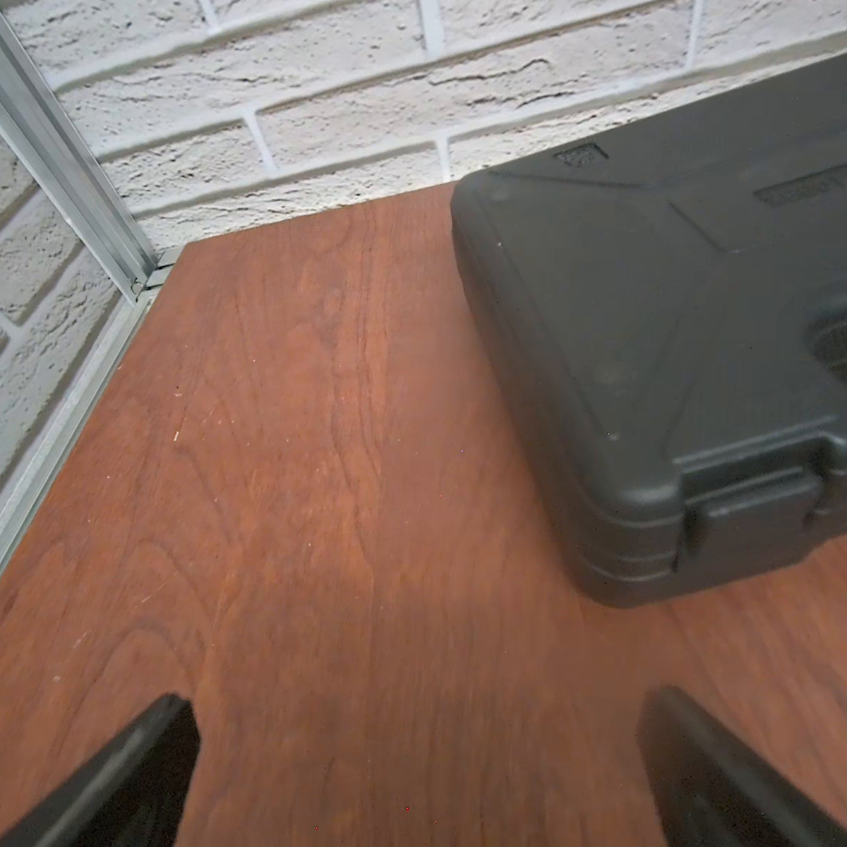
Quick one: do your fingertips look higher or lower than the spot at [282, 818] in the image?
Higher.
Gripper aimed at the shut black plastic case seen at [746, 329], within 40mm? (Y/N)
N.
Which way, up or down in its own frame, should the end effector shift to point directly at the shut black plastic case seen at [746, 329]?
up
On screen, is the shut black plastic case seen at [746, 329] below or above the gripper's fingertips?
Above.
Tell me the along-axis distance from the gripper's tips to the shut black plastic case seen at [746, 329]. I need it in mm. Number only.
70
